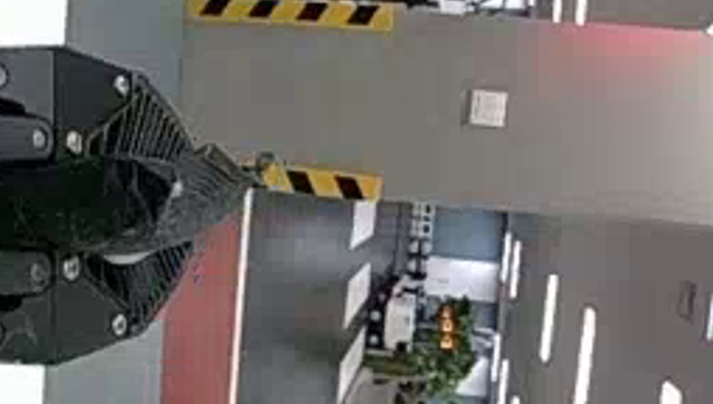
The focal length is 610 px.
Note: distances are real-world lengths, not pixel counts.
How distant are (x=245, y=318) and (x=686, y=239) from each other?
297.1 centimetres

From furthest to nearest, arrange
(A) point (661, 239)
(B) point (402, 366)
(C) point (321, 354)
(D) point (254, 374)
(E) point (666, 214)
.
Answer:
(B) point (402, 366) → (C) point (321, 354) → (A) point (661, 239) → (D) point (254, 374) → (E) point (666, 214)

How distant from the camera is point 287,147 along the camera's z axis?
229.4 centimetres

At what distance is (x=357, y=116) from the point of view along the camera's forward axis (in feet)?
7.38

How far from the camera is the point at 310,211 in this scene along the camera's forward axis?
4.86 m

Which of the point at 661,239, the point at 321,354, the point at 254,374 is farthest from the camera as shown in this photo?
the point at 321,354

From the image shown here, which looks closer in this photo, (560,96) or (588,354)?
(560,96)

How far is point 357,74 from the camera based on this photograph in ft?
7.38

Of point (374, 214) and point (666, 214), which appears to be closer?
point (666, 214)

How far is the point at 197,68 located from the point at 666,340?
12.094 feet

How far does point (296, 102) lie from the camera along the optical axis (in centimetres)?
228.6

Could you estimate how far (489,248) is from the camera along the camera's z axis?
13.30m

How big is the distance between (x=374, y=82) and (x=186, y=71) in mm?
725

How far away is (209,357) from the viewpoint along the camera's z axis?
310.7cm

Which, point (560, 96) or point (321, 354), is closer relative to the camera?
point (560, 96)

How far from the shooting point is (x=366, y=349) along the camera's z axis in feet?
30.22

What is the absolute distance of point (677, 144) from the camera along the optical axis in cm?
206.8

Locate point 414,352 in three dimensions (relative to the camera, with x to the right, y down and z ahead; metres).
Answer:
(0.915, 2.357, 9.484)

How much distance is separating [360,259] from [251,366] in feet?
13.55

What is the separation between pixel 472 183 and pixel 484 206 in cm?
9.1

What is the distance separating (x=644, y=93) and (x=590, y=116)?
0.651 ft

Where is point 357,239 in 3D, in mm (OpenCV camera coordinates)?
(30, 466, 7489)

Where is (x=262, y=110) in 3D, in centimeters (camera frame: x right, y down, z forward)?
(-34.9, -34.4, 230.7)
